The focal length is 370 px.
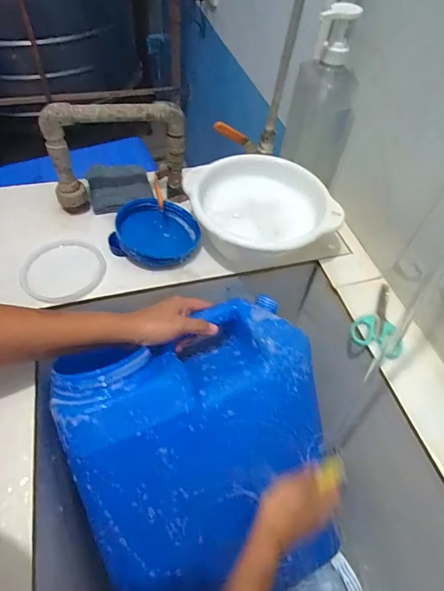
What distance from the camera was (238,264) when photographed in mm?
566

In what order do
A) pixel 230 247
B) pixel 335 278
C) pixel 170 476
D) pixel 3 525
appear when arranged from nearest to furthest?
pixel 3 525 < pixel 170 476 < pixel 230 247 < pixel 335 278

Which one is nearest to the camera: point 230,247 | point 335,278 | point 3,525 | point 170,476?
point 3,525

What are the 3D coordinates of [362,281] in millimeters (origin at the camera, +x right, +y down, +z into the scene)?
(214, -23, 563)

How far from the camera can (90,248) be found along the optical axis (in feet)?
1.85

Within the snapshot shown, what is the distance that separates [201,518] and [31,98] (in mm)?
1798

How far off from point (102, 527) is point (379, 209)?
1.811ft

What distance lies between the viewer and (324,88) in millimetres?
541

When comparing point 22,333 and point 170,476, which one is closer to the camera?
point 22,333

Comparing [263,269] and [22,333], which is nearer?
[22,333]

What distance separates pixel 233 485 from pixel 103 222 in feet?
1.40

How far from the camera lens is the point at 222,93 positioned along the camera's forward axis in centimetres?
136.1

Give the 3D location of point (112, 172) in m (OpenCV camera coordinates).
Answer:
(-0.197, -0.222, 0.655)

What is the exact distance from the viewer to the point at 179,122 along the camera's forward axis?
54.0 cm

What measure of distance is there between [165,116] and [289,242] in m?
0.26

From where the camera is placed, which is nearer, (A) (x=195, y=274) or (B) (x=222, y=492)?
(B) (x=222, y=492)

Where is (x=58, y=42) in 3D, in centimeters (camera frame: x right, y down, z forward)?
(-72.6, -112.5, 158.5)

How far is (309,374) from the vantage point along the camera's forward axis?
0.49 metres

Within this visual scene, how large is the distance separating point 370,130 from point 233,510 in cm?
54.3

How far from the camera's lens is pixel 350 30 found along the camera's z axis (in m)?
0.52

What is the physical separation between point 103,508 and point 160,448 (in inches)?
3.36

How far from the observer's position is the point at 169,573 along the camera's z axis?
0.44 meters

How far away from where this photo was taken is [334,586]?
650mm
